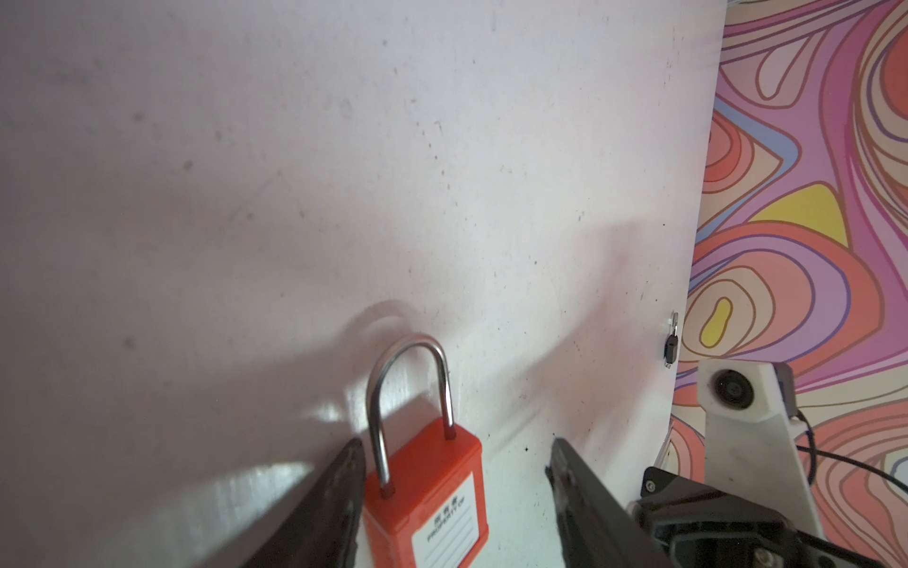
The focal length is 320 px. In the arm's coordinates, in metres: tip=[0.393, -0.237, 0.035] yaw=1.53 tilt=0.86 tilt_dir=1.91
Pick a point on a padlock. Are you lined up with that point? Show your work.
Padlock: at (427, 527)
Spot straight below the gripper: (403, 427)
Error right in the image ~ -0.007 m, after correcting for the viewing angle (in raw pixels, the point is right of the landing spot)
Error up in the image ~ -0.019 m
Image right, in the arm's axes = (cos(yaw), sin(yaw)) = (cos(1.53), sin(1.53)) = (0.041, 0.999)
Image up, in the arm's axes = (-sin(yaw), cos(yaw)) = (-0.999, 0.041)
Move = error right * image right + error up * image up = -0.007 * (0.041, 0.999) + (-0.019) * (-0.999, 0.041) = (0.019, -0.008) m
Target = tip + move = (0.393, -0.237) + (0.019, -0.008) = (0.412, -0.245) m
Length of the move = sqrt(0.019**2 + (-0.008)**2) = 0.021 m
Lined up (within 0.02 m)? 0.021 >= 0.02, so no
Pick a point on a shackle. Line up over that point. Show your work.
Shackle: at (373, 409)
Spot straight below the gripper: (403, 427)
Error right in the image ~ -0.014 m
Error up in the image ~ 0.013 m
Image right, in the arm's axes = (cos(yaw), sin(yaw)) = (cos(1.53), sin(1.53)) = (0.041, 0.999)
Image up, in the arm's axes = (-sin(yaw), cos(yaw)) = (-0.999, 0.041)
Move = error right * image right + error up * image up = -0.014 * (0.041, 0.999) + 0.013 * (-0.999, 0.041) = (-0.014, -0.013) m
Target = tip + move = (0.393, -0.237) + (-0.014, -0.013) = (0.379, -0.250) m
Length of the move = sqrt((-0.014)**2 + (-0.013)**2) = 0.019 m
Lined up before moving (within 0.02 m)? 0.019 < 0.02, so yes
